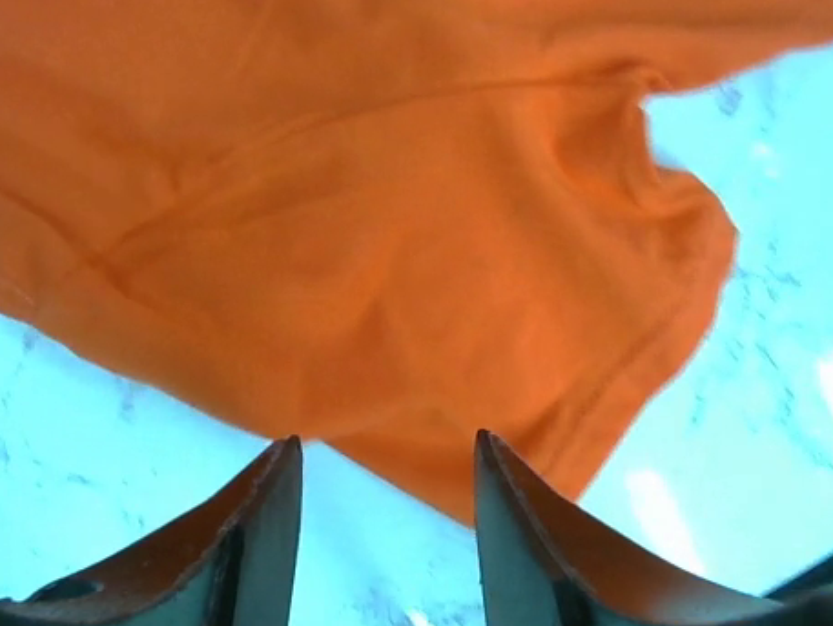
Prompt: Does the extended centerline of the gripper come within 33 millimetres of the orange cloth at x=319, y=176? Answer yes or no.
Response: yes

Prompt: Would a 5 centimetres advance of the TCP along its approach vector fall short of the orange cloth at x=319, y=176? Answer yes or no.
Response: yes

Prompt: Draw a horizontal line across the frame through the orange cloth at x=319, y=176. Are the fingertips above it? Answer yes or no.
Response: no

